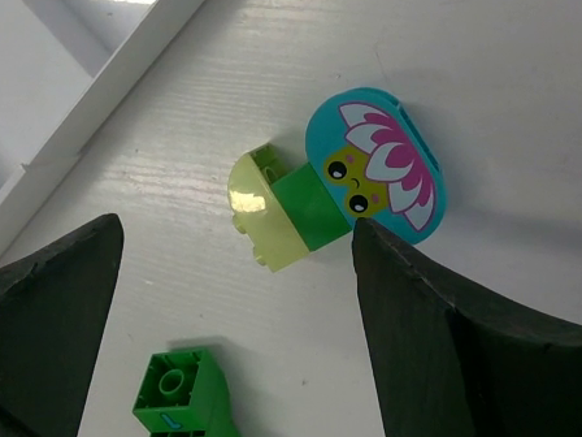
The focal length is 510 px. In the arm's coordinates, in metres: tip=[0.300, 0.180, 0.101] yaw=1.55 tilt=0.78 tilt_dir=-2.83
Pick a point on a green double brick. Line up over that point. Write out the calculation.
Green double brick: pixel (183, 402)
Going straight down, the gripper lands at: (286, 192)
Error right in the picture ≈ -0.052 m
Error up in the picture ≈ -0.106 m
Picture right, in the arm's axes = (cos(yaw), sin(yaw)) = (cos(1.55), sin(1.55)) = (0.021, 1.000)
Picture up, in the arm's axes = (-sin(yaw), cos(yaw)) = (-1.000, 0.021)
Move = error right × picture right + error up × picture up = -0.052 × (0.021, 1.000) + (-0.106) × (-1.000, 0.021) = (0.105, -0.054) m
Goal = tip + move = (0.300, 0.180) + (0.105, -0.054) = (0.405, 0.126) m
Distance to move = √(0.105² + (-0.054)²) = 0.118 m
Lined up before the move (within 0.02 m)? 0.118 ≥ 0.02, so no
